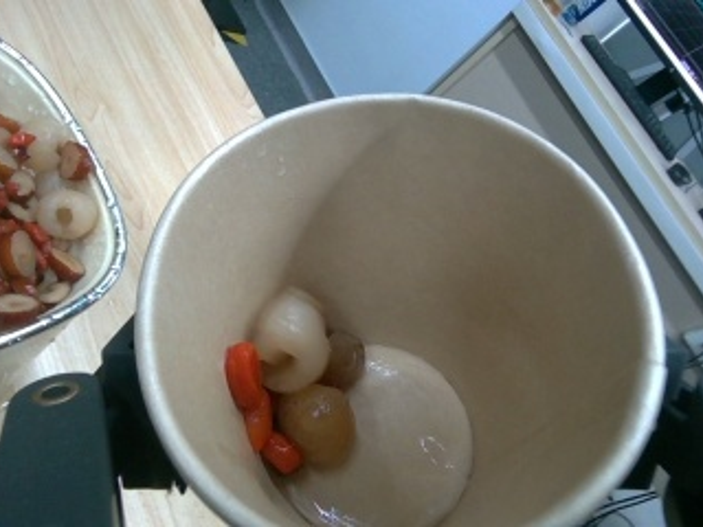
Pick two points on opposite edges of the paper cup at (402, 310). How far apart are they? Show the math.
Real size ≈ 7.7 cm
Opposite edges: (137, 310), (660, 310)
Size in pixels = 660 - 137 = 523 px
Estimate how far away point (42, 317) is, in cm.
16.2
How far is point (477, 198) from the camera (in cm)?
9.9
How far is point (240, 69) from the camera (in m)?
1.553
